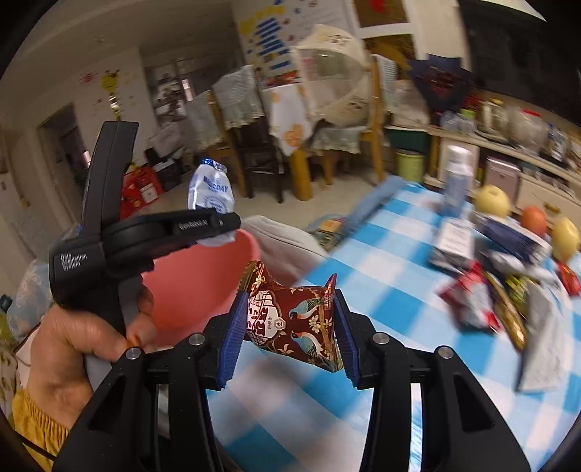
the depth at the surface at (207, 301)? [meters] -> 0.395m
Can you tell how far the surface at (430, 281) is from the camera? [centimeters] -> 25.8cm
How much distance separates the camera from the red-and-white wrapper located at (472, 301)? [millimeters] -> 176mm
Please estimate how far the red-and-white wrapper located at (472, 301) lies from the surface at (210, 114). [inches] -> 66.3in
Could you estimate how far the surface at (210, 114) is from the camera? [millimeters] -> 1327mm
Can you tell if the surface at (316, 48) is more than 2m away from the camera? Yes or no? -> no
